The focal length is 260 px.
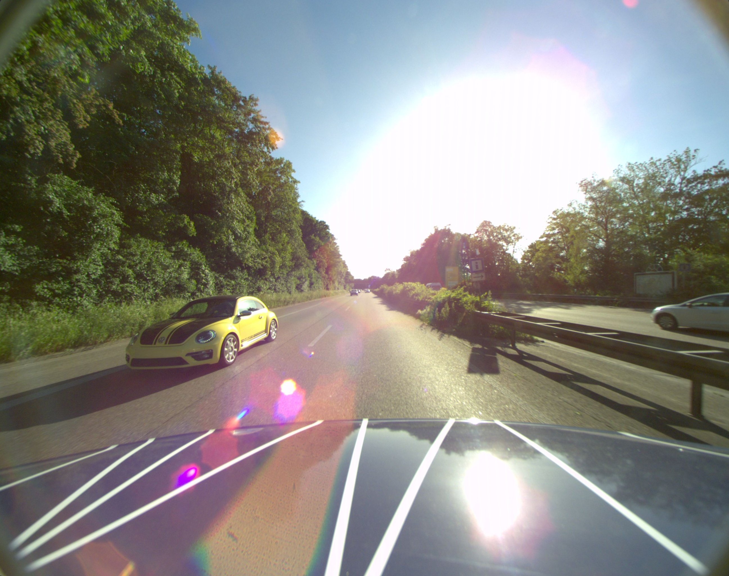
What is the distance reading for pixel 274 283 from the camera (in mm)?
30598

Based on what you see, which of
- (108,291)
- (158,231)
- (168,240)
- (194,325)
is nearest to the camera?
(194,325)

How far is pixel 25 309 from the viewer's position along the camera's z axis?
8941 mm

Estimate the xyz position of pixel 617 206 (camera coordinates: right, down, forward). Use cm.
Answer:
(2393, -798, 2436)

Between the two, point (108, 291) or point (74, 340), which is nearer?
point (74, 340)

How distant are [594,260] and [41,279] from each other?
3625 cm

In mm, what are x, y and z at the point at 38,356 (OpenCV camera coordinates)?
(-8278, 1650, 6474)

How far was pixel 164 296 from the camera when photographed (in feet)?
47.2

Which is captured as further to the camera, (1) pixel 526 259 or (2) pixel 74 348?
(1) pixel 526 259

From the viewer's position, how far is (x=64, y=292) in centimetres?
965

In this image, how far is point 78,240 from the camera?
10.4 meters

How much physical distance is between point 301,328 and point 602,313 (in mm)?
18064

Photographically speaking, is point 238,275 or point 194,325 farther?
point 238,275

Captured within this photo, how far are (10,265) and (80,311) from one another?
2.48 metres

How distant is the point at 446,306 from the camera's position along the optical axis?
452 inches

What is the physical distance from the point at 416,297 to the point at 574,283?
22.5 m

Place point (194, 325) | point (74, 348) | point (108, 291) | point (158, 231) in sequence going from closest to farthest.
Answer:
point (194, 325)
point (74, 348)
point (108, 291)
point (158, 231)

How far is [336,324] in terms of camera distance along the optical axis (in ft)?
39.4

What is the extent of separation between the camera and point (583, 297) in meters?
23.1

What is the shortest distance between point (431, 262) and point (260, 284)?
46.9m

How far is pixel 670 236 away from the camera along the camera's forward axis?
26955 mm

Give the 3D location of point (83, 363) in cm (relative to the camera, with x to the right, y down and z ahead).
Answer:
(-713, 183, 646)

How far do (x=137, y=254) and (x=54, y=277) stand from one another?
3.07m
